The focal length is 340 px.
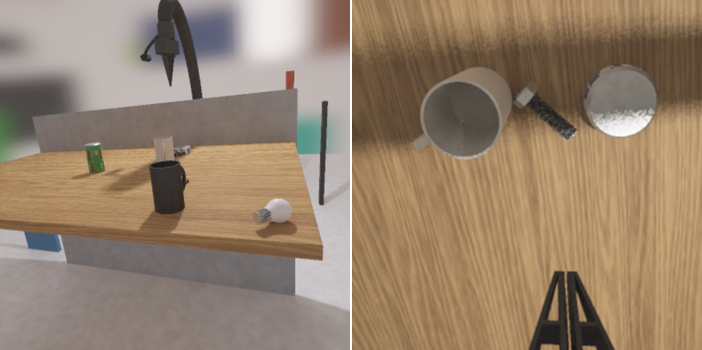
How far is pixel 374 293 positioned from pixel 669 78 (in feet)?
1.81

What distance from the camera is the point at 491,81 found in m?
0.37

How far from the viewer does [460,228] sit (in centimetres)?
51.6

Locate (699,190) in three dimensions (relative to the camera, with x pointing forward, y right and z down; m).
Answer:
(0.473, 0.241, 0.021)

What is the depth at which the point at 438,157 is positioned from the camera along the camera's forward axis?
0.47m

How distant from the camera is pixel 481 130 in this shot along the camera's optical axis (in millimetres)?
444

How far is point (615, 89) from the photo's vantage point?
0.39 metres

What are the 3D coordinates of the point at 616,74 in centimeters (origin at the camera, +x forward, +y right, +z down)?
(38.6, 10.1, -11.4)

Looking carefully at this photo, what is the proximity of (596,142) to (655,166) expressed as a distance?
3.52 inches

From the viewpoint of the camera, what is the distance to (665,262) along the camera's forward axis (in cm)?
52.2

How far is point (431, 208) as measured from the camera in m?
0.51

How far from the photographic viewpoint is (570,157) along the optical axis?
0.46 metres

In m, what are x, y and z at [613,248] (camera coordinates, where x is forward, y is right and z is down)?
(0.517, 0.131, 0.111)

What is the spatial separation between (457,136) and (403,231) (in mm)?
208

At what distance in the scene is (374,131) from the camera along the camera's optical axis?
1.520 ft
